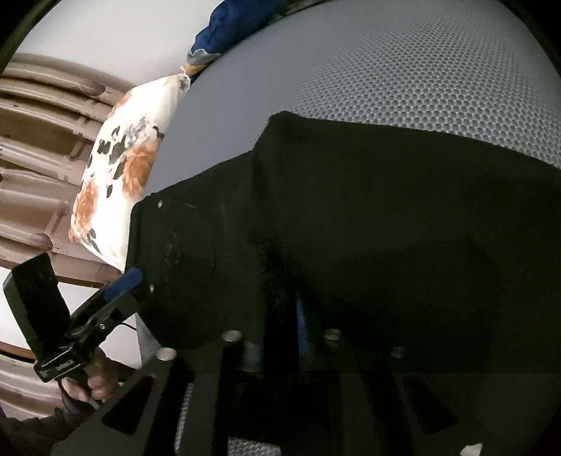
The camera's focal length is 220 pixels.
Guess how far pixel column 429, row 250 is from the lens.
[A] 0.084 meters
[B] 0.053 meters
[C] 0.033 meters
[A]
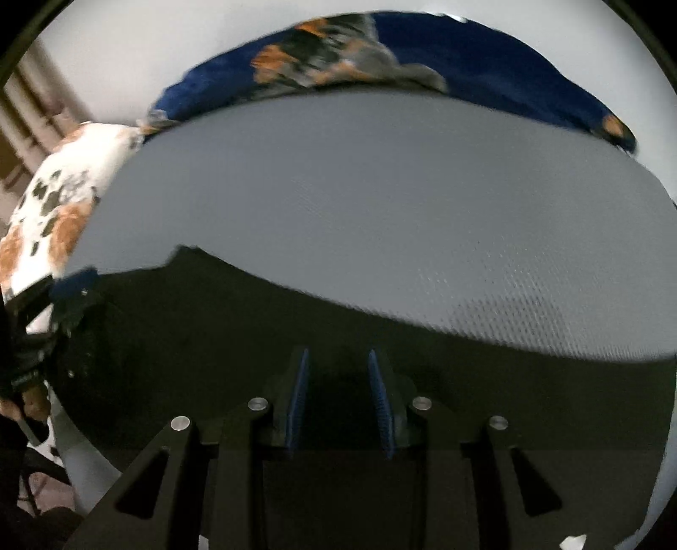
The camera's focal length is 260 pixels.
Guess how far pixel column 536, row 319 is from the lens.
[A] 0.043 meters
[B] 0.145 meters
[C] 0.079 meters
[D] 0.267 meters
[B]
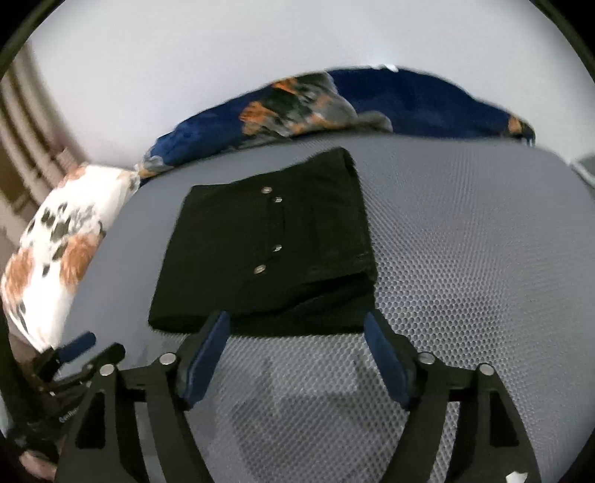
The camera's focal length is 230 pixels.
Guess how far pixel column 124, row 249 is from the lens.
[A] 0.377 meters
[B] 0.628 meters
[A]
